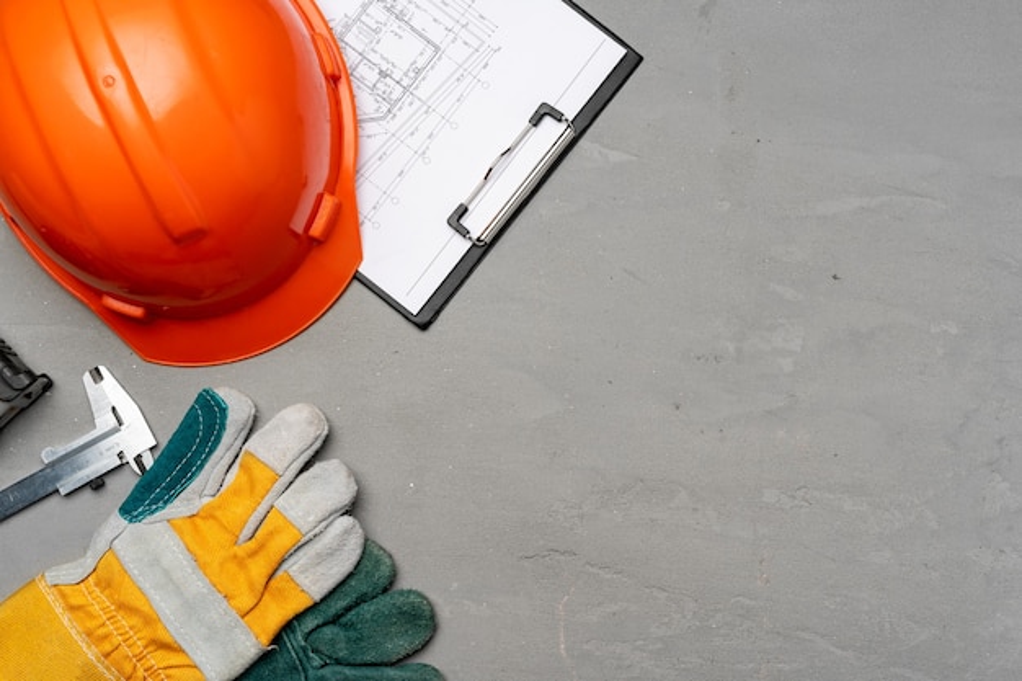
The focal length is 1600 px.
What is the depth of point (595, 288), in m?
1.04
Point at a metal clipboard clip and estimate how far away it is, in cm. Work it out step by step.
Pixel: (523, 185)
Edges: (464, 237), (564, 115)
Size in the image = √((564 − 464)² + (237 − 115)²) = 158 px
Actual size ≈ 10.2 cm
Distance from the camera = focal length × actual size ÷ size in the image = 1600 × 10.2 ÷ 158 = 103.3 cm
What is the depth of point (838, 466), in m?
1.04
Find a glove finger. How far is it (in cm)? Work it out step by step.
Pixel: (266, 469)
Edges: (221, 529), (315, 407)
Size in the image = √((315 − 221)² + (529 − 407)²) = 154 px
Actual size ≈ 9.6 cm
Distance from the camera = focal length × actual size ÷ size in the image = 1600 × 9.6 ÷ 154 = 99.7 cm
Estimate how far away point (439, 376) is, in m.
1.03
